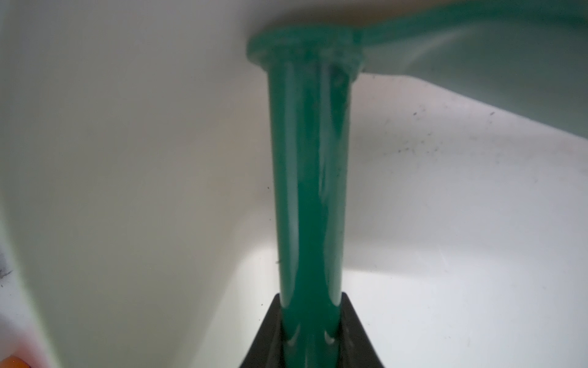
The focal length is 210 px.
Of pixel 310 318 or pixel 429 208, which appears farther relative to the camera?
pixel 429 208

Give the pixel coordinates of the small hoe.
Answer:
(308,190)

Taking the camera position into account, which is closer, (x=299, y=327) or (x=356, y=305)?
(x=299, y=327)

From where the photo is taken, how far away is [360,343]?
0.067 m

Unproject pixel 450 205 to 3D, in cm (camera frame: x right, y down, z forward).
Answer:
(6.2, 0.8, 8.6)

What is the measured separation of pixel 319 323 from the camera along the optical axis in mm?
68

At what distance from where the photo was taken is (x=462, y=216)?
0.086m

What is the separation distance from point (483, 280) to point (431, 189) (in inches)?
1.83

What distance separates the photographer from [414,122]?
0.080 m

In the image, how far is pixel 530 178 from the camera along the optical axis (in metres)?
0.077

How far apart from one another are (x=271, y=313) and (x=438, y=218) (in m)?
0.078

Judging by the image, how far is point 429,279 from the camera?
3.83 inches

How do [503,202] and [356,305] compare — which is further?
[356,305]

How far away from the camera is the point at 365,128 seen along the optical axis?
0.084 m

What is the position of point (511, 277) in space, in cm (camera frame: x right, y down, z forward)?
(9.0, 3.7, 8.9)

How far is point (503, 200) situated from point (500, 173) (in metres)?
0.011

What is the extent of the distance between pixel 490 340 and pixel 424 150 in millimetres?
94

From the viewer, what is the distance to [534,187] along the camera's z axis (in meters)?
0.078
